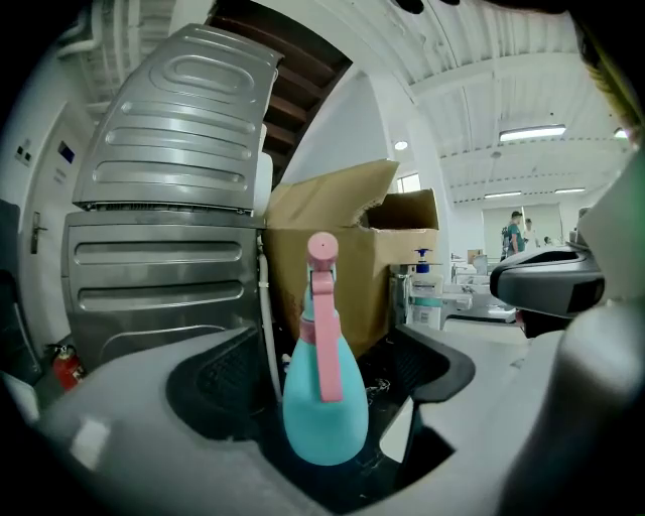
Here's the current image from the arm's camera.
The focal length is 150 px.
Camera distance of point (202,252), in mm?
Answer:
284
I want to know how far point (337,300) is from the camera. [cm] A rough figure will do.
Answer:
32
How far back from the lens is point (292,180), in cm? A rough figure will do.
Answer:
166
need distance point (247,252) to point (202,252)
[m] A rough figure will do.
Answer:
0.11
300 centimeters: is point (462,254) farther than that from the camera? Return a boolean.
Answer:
True
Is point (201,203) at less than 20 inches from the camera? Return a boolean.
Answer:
True
